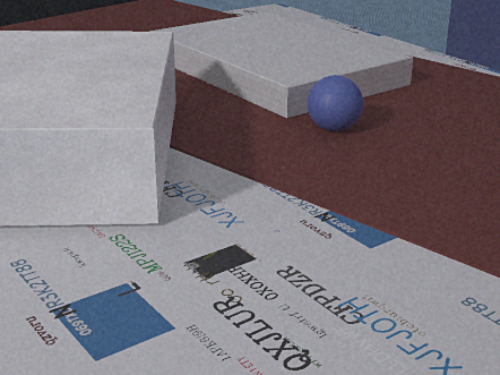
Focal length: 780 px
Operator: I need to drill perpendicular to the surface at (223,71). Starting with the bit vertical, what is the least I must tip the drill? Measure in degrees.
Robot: 90°
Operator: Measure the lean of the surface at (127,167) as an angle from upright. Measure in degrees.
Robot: 0°
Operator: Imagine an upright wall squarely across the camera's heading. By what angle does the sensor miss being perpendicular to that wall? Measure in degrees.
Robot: 64°
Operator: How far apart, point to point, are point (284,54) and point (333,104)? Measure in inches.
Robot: 5.0 in
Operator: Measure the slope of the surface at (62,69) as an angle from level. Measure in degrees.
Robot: 0°
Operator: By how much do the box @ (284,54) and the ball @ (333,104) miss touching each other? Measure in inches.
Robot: 0.6 in
